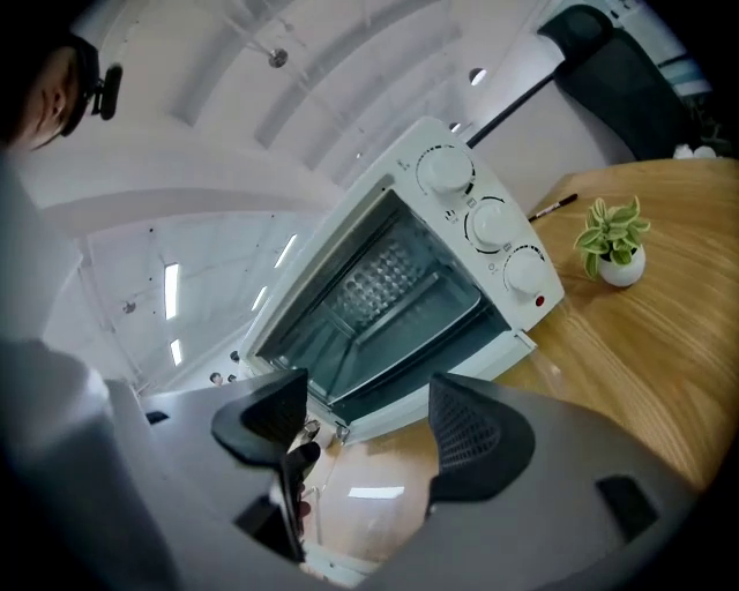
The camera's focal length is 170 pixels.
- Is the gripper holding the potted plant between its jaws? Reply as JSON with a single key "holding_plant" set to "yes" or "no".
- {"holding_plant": "no"}
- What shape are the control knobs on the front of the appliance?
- Round
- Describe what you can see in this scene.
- A white countertop oven stands on a wooden table, seen at a tilt through a wide-angle lens with the two gripper jaws in front. A small potted plant and a pen are on the table, and a black office chair is behind it. Part of a person's head shows at the upper left, under a white ceiling with bright lights.
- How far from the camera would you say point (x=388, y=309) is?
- Roughly 442 mm from the viewpoint.
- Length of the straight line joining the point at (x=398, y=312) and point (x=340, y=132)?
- Best guess: 4465 mm.
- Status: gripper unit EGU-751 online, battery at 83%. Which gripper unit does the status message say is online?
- The gripper unit that is online is EGU-751.
